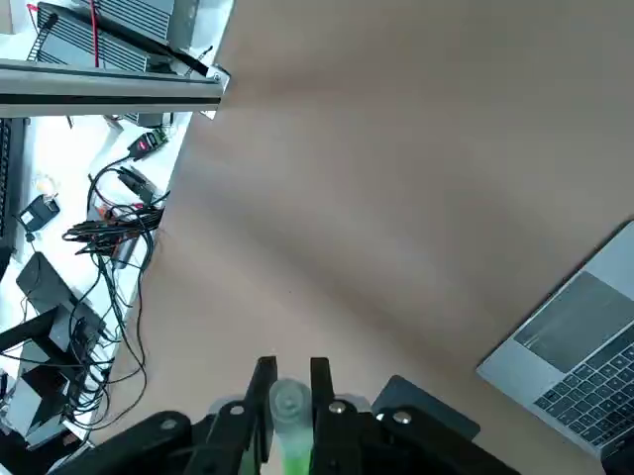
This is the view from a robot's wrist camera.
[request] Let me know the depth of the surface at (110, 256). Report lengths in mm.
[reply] 832 millimeters.
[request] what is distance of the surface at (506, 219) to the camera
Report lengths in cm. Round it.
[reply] 52 centimeters.
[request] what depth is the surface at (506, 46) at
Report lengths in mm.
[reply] 455 millimeters.
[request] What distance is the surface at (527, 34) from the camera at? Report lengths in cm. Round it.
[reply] 44 centimeters.
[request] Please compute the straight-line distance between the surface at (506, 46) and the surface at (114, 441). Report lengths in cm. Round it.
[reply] 53 centimeters.
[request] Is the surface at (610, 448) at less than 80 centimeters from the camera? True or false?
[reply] True.
